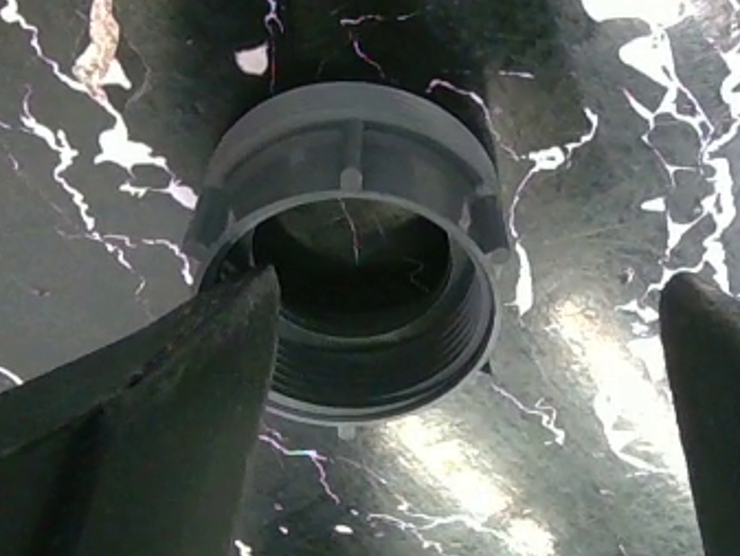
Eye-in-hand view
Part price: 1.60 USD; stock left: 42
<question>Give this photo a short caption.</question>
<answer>Gripper reaching for a threaded ring</answer>
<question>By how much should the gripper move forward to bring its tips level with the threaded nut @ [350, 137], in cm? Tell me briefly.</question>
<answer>1.2cm more.</answer>
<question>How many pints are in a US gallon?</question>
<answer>8 pints</answer>
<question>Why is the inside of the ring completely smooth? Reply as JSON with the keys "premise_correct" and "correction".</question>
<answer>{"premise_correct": false, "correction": "The inside of the ring is not smooth; it has ridged threads."}</answer>
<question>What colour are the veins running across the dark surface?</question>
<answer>White</answer>
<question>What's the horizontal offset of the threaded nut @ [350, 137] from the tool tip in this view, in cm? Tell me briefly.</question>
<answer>1.9cm left or so.</answer>
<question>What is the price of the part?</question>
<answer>1.60 USD</answer>
